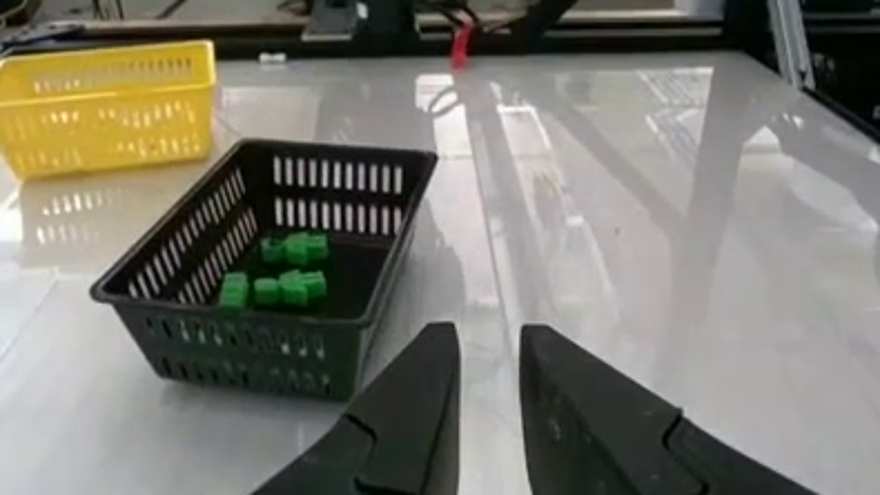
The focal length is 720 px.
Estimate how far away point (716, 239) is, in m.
0.410
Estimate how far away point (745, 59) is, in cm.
69.8
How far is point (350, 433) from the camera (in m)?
0.071
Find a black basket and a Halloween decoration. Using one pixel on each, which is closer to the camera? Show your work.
Black basket: pixel (219, 346), depth: about 28.4 cm
Halloween decoration: pixel (295, 290), depth: about 35.0 cm
Comparison: 28.4 < 35.0
Closer: black basket
